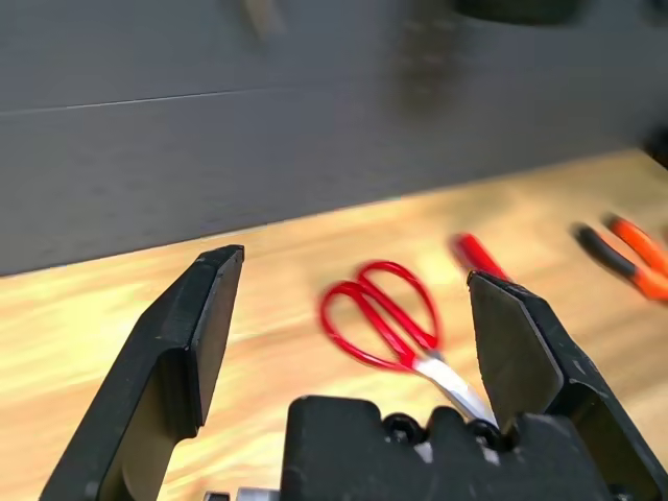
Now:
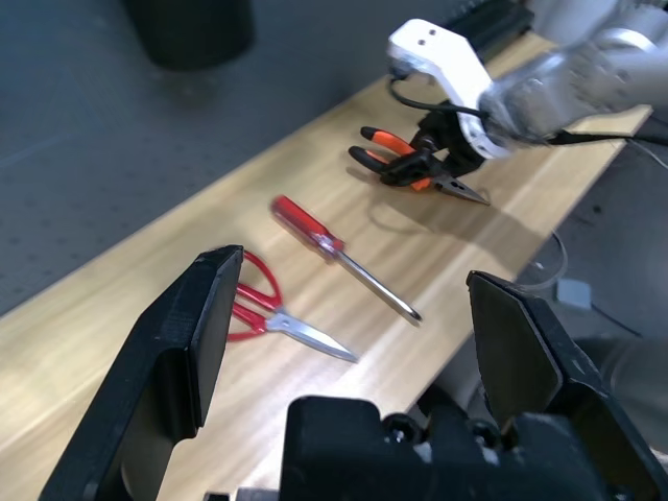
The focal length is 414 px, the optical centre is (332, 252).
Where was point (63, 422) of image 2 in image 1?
hidden
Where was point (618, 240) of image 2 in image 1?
out of view
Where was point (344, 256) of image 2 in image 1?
hidden
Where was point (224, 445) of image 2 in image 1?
hidden
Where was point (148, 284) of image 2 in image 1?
[300, 271]
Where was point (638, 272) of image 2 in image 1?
out of view
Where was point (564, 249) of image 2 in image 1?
out of view
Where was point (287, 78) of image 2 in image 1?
[524, 113]
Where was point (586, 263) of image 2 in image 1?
out of view
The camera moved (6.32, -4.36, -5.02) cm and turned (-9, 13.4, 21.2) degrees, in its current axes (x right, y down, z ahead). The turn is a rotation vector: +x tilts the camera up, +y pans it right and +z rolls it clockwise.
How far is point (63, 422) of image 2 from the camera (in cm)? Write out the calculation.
Match in image 1: hidden, so can't triangulate
Depth ~ 31.6 cm
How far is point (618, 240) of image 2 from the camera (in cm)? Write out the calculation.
Match in image 1: out of view, so can't triangulate
Depth ~ 108.4 cm
